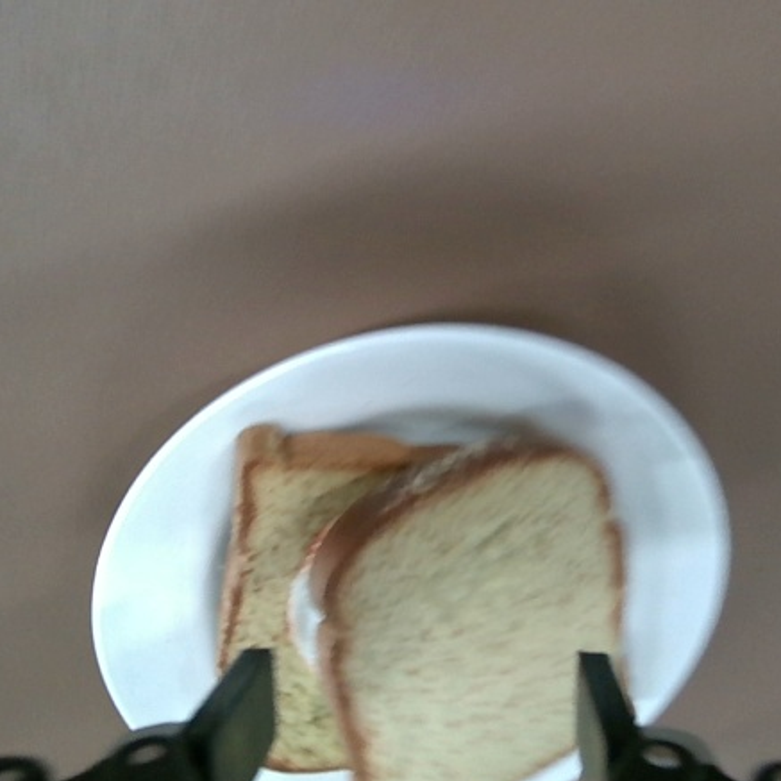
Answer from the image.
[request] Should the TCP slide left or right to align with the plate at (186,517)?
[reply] Left.
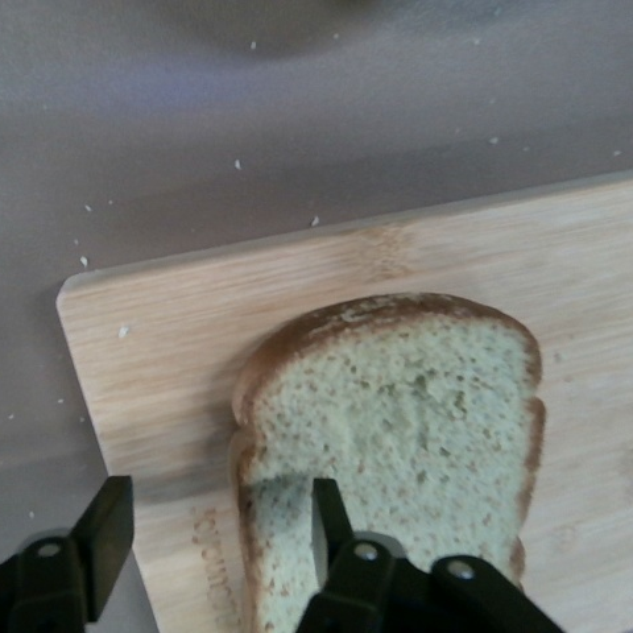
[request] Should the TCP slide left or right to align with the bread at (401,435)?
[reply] Right.
